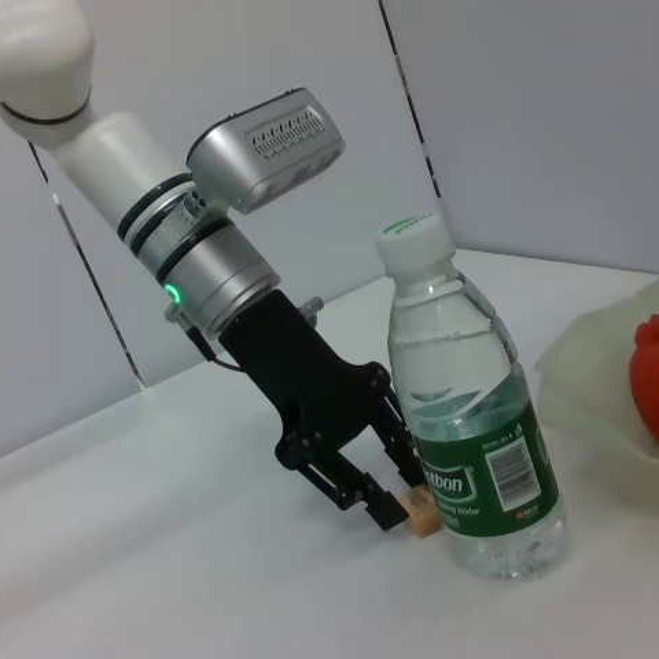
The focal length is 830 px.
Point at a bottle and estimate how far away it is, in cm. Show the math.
Position in the image: (457, 374)
Edge pixels: (405, 219), (525, 577)
Size in pixels = √((525 − 405)² + (577 − 219)²) = 378 px
Actual size ≈ 18.3 cm
Distance from the camera = focal length × actual size / size in pixels = 830 × 18.3 / 378 = 40.2 cm
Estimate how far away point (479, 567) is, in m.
0.41
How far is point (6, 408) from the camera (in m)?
0.88
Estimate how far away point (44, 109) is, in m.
0.45
